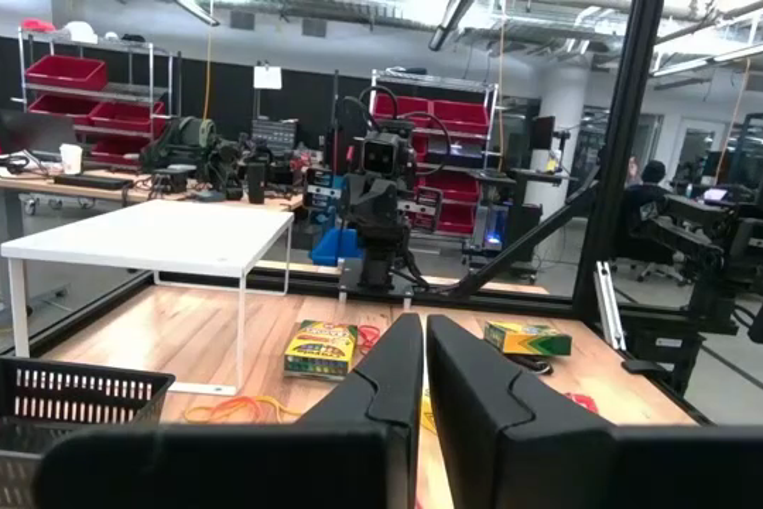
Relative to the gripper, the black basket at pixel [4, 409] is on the left.
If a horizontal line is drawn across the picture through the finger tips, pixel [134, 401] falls below it.
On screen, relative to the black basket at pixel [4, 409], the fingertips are higher.
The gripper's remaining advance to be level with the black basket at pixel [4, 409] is 22cm.
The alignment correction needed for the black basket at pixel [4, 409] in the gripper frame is 33cm left and 19cm down.
